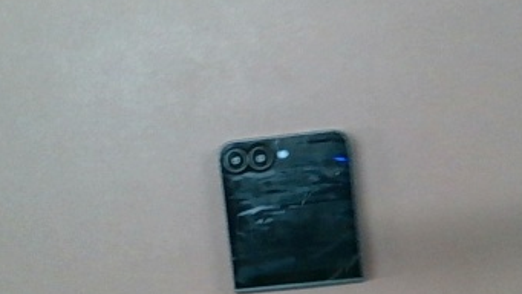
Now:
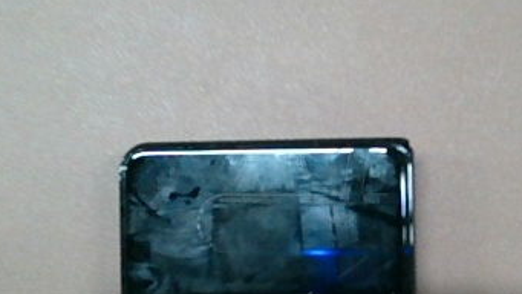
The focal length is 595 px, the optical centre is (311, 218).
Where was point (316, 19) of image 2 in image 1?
[225, 80]
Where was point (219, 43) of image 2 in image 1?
[185, 104]
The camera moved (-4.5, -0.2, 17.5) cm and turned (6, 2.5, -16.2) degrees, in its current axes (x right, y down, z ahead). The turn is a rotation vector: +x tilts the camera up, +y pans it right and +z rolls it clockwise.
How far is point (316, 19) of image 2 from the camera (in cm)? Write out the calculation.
Same point in image 1: (225, 80)
Lens distortion: small
With the camera's turn undone = (225, 80) rotated by (-6, -2.5, 16.2) degrees = (233, 121)
Parallax in y = 121 − 19 = 102 px
Pixels from centre = 121 − 218 = -97 px
Depth = (focal length × move down − pixels from centre × move ahead) ÷ parallax = (595 × (-0.2) − (-97) × 17.5) ÷ 102 = (-119 − (-1697.5)) ÷ 102 = 1578.5 ÷ 102 = 15.5 cm
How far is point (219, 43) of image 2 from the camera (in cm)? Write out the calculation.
Same point in image 1: (185, 104)
Lens distortion: small
With the camera's turn undone = (185, 104) rotated by (-6, -2.5, 16.2) degrees = (188, 132)
Parallax in y = 132 − 43 = 89 px
Pixels from centre = 132 − 218 = -86 px
Depth = (focal length × move down − pixels from centre × move ahead) ÷ parallax = (595 × (-0.2) − (-86) × 17.5) ÷ 89 = (-119 − (-1505)) ÷ 89 = 1386 ÷ 89 = 15.6 cm
